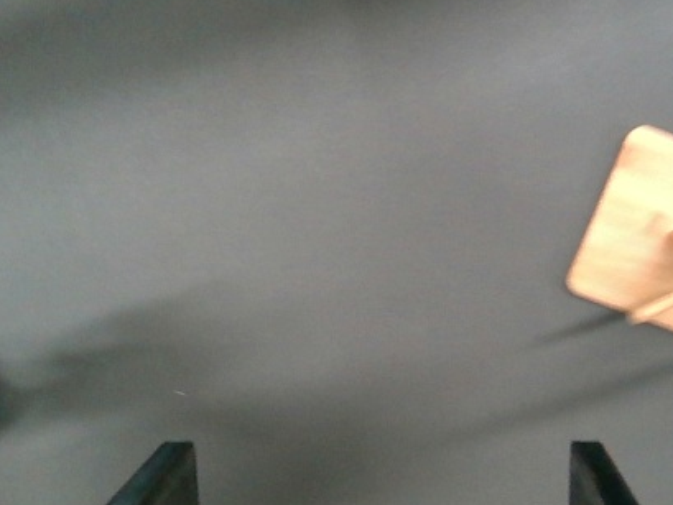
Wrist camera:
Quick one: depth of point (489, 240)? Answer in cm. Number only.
58.8

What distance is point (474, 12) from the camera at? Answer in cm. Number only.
56.0

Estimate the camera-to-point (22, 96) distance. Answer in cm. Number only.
65.9

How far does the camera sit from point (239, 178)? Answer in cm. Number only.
62.8

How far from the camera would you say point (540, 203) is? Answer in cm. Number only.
57.3

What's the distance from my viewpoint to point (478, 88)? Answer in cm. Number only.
56.9

